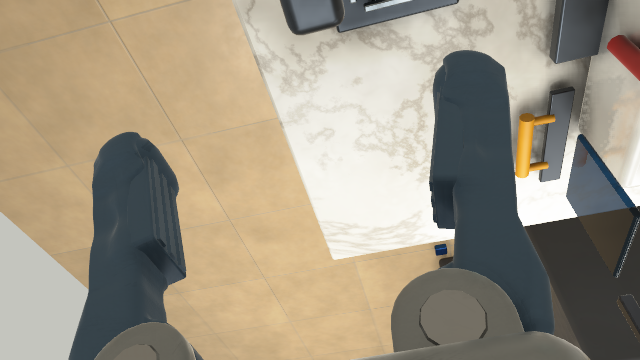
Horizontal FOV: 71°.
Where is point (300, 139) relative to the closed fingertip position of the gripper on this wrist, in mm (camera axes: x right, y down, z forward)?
(-22, -44, 533)

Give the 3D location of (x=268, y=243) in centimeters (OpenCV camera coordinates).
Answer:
(-25.6, 31.6, 224.1)

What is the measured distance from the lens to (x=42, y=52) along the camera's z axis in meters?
1.492

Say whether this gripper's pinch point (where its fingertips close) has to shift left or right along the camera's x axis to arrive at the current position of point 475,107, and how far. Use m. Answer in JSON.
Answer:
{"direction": "right", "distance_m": 0.040}

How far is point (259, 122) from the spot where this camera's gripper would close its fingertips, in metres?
1.629

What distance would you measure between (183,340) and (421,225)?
2.487ft

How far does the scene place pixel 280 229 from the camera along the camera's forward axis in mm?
2169

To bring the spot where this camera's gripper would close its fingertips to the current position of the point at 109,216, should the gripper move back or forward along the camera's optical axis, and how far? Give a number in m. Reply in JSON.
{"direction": "back", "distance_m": 0.019}

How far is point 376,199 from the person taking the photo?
29.53 inches

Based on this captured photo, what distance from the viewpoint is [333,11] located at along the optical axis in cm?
25.6

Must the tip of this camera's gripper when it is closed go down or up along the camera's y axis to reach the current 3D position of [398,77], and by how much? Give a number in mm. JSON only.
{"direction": "up", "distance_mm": 119}

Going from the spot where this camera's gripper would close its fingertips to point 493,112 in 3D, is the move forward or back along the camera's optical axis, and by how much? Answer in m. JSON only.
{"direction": "back", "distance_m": 0.027}

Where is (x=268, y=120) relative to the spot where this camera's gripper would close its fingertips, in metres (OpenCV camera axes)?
(-0.190, -0.212, 1.596)

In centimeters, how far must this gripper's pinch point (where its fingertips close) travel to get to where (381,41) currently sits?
46.5

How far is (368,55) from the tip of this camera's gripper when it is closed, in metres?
0.470

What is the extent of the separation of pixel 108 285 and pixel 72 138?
190.2 cm

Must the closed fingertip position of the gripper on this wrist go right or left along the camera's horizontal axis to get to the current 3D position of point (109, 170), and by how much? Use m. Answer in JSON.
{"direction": "left", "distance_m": 0.045}

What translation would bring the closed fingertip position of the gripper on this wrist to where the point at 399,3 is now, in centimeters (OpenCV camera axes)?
(9.3, -17.8, 37.0)

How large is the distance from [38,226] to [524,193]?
2.133 meters

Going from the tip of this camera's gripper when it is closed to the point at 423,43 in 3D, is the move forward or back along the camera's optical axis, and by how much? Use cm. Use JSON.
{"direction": "forward", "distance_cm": 43.5}
